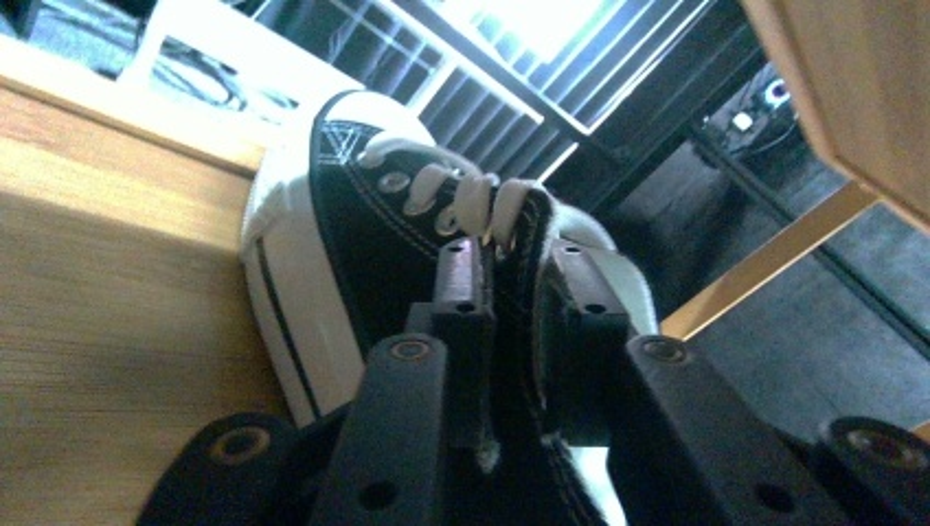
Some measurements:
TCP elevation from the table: 0.067 m
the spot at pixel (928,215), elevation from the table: 0.185 m
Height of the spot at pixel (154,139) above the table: 0.000 m
